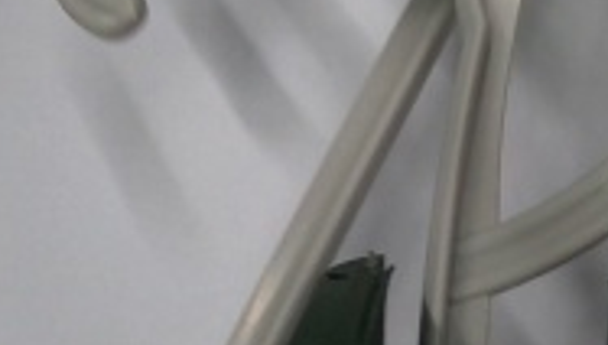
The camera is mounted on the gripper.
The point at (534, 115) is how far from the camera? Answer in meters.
0.149 m
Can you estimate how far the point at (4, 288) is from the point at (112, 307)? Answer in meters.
0.028 m
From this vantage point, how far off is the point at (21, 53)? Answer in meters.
0.203 m
